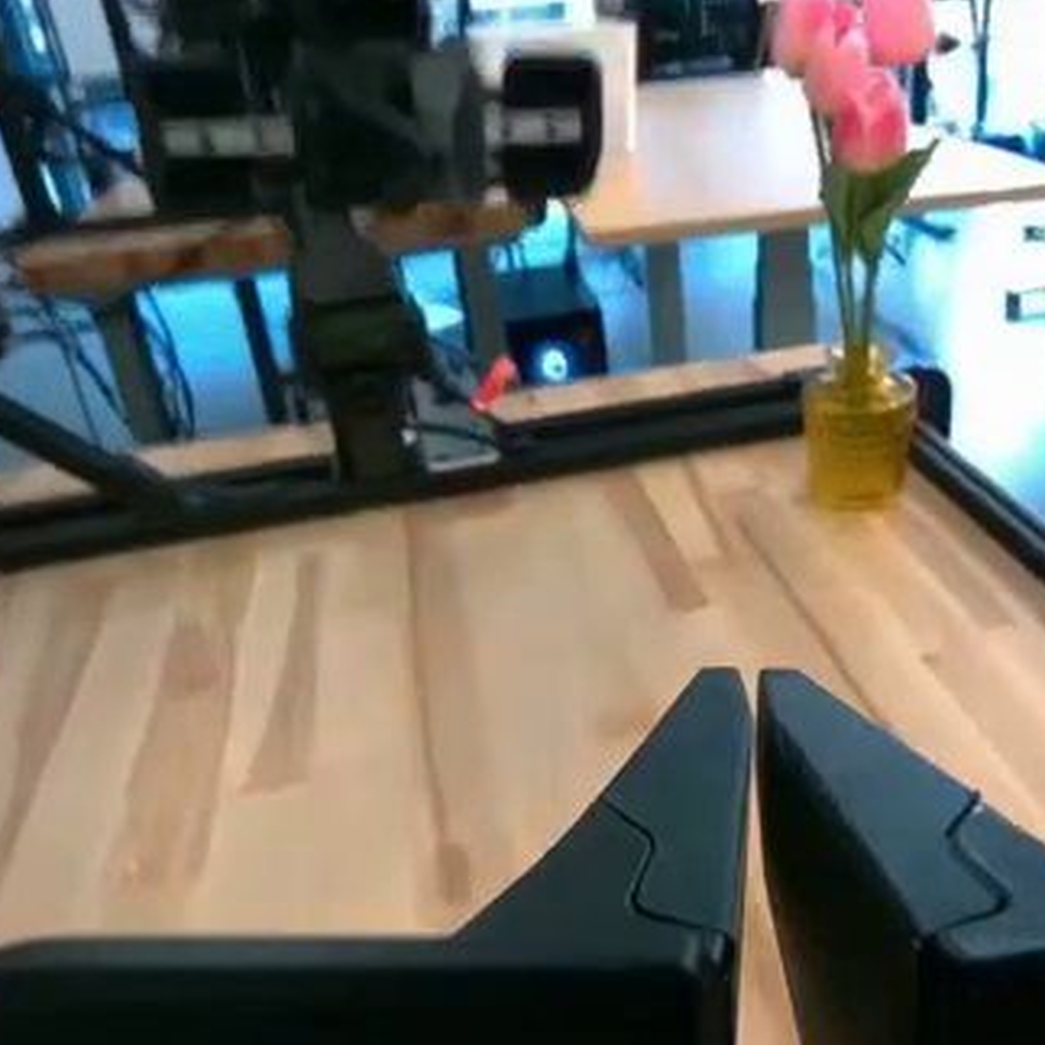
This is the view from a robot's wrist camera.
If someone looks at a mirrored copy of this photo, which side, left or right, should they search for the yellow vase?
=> left
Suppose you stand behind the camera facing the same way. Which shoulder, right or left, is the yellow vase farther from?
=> left
